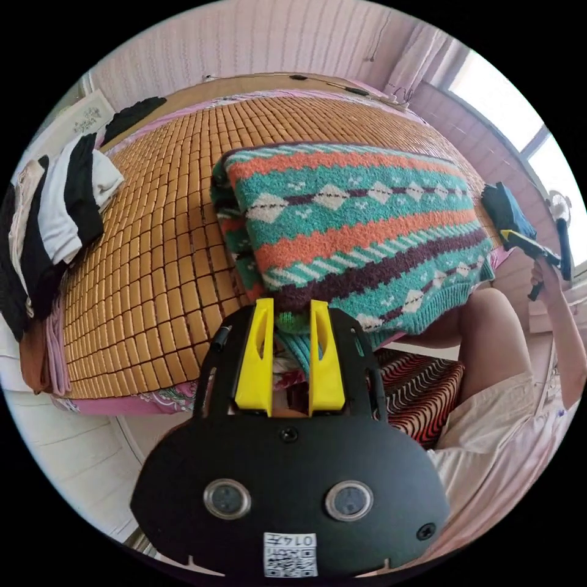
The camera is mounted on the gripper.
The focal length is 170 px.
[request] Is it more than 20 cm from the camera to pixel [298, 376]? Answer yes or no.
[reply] Yes.
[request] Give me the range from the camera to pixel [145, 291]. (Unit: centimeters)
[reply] 29.5
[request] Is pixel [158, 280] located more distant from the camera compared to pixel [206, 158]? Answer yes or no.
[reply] No.
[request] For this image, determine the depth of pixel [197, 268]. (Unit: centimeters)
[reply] 31.8
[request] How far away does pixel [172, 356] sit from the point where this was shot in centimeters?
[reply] 27.7
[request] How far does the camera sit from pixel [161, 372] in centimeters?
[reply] 26.7
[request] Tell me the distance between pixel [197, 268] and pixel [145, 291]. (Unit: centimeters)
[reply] 14.3
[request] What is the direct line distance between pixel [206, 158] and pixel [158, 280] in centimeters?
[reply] 42.0
